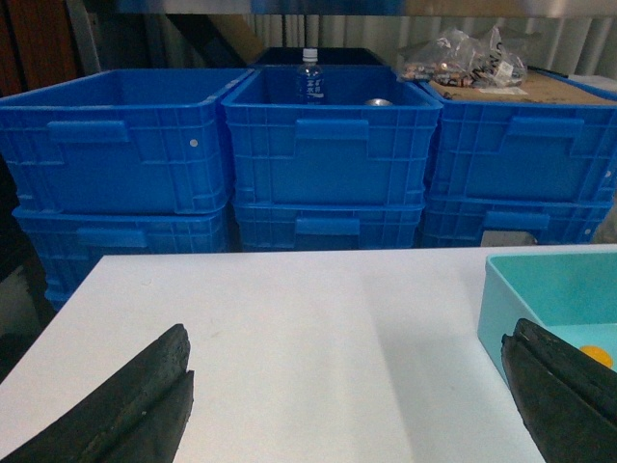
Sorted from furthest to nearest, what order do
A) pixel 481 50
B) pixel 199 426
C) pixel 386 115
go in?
pixel 481 50
pixel 386 115
pixel 199 426

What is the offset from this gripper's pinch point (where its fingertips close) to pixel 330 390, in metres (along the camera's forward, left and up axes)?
(0.279, -0.005, -0.122)

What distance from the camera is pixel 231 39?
1.287 metres

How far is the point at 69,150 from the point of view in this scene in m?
0.532

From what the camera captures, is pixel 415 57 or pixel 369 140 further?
pixel 415 57

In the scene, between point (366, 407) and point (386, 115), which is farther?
point (386, 115)

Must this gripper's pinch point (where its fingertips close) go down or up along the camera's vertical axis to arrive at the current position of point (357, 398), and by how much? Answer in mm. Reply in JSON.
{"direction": "down", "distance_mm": 127}

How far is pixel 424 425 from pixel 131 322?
345 millimetres

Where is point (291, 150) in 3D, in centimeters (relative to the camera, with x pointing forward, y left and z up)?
(57.7, 3.7, 13.5)

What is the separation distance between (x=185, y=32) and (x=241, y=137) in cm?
91.3

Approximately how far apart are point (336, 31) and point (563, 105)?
1.587 m

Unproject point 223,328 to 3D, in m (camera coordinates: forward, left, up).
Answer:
(0.456, 0.109, -0.102)

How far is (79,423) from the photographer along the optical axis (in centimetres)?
6.6

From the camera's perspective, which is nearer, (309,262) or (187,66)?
(309,262)

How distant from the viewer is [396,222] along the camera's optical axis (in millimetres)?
639

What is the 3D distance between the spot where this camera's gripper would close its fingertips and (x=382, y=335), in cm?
36.1

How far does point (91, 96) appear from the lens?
2.442ft

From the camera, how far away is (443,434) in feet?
1.109

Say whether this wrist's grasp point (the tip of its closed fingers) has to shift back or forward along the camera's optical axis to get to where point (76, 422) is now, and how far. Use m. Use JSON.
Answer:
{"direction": "back", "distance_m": 0.034}

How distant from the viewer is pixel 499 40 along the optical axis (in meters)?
0.769

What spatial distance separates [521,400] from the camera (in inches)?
3.79

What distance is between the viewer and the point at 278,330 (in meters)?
0.454

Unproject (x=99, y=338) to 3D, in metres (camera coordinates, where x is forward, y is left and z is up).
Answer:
(0.441, 0.246, -0.110)

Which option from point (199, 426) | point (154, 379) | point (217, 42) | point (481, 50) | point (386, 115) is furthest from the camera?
point (217, 42)

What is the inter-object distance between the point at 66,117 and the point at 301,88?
47.5 centimetres

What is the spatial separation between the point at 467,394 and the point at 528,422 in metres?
0.315

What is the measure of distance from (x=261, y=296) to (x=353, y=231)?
7.85 inches
